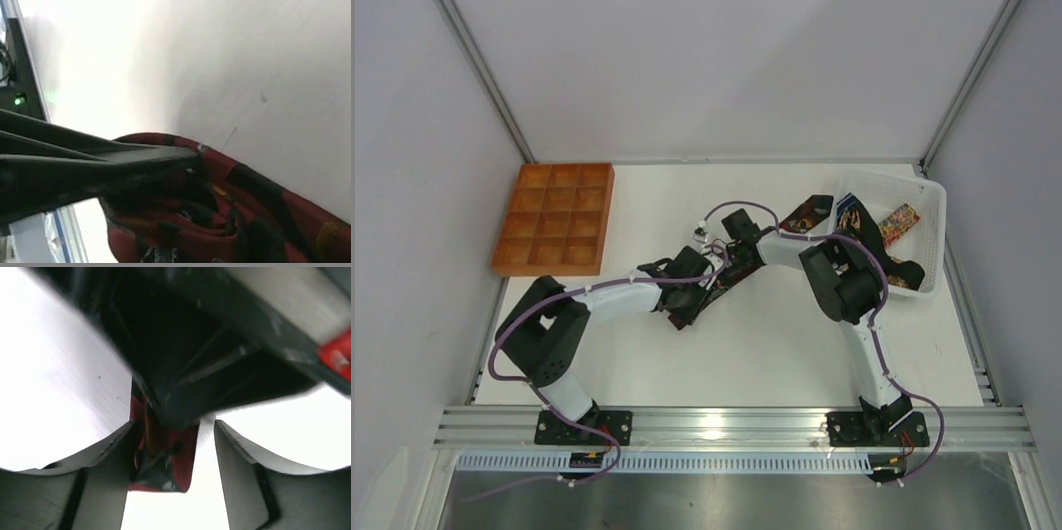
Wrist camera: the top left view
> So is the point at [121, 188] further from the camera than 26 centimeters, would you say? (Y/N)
N
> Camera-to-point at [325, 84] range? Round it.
~13 centimeters
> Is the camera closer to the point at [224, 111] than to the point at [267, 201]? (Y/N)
N
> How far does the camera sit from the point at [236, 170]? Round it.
~15 centimeters
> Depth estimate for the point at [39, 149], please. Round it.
~15 centimeters
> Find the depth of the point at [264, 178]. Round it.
~14 centimeters
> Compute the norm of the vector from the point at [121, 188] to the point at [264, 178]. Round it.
~5 centimeters
